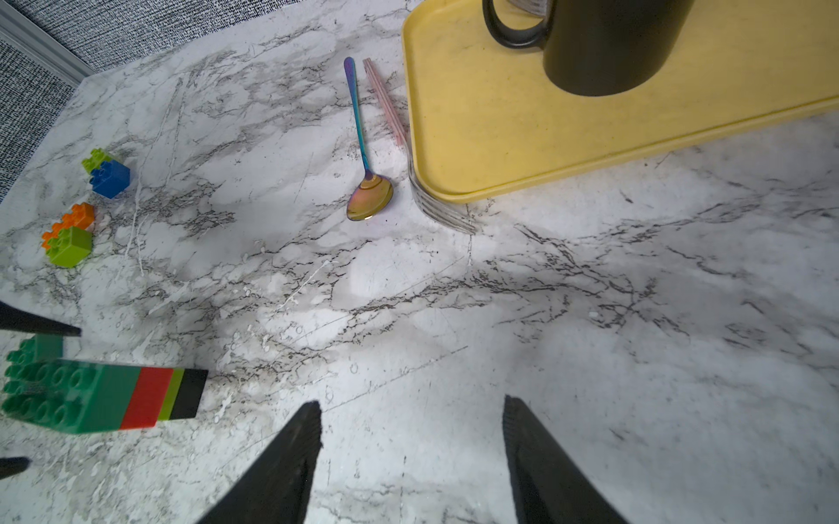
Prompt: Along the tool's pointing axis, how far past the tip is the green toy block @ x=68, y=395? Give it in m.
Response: 0.043 m

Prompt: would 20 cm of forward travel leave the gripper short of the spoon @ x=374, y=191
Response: Nope

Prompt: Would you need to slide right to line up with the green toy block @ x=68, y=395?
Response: Nope

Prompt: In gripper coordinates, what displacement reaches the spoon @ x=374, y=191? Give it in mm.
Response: 29 mm left / 27 mm up / 159 mm forward

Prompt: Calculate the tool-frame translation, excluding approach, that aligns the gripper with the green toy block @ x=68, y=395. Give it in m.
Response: 0.180 m left / 0.044 m down

